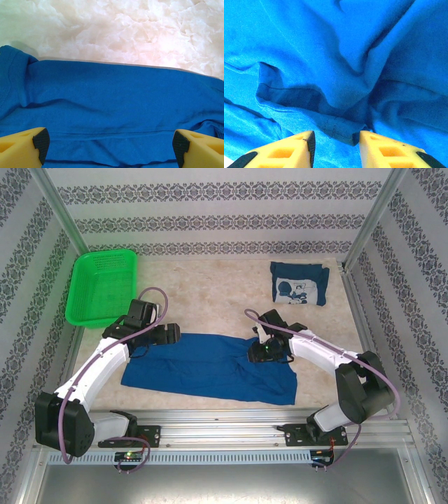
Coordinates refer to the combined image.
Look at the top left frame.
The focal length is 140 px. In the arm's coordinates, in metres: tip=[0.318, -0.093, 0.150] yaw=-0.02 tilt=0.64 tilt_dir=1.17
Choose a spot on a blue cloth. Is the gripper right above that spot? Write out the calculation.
Blue cloth: pixel (115, 94)
Going straight down, the gripper lands at: (88, 117)
Offset right in the image: about 0.045 m
Offset up in the image: about 0.038 m
Image right, in the arm's axes = (cos(yaw), sin(yaw)) = (cos(-0.02), sin(-0.02)) = (1.000, -0.020)
Image up, in the arm's axes = (-sin(yaw), cos(yaw)) = (0.020, 1.000)
Move = offset right * image right + offset up * image up = 0.045 * (1.000, -0.020) + 0.038 * (0.020, 1.000) = (0.046, 0.037) m
Target = tip + move = (0.318, -0.093) + (0.046, 0.037) = (0.364, -0.056) m
Length of the move = sqrt(0.046^2 + 0.037^2) = 0.059 m
Lined up (within 0.02 m)? 0.059 >= 0.02, so no
